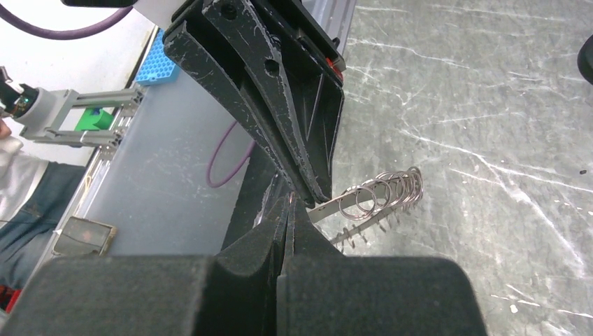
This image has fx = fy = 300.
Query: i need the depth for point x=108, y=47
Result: Approx. 232 centimetres
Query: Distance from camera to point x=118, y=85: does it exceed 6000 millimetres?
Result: No
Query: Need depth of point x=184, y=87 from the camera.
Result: Approx. 70 centimetres
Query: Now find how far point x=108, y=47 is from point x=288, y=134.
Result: Approx. 276 centimetres
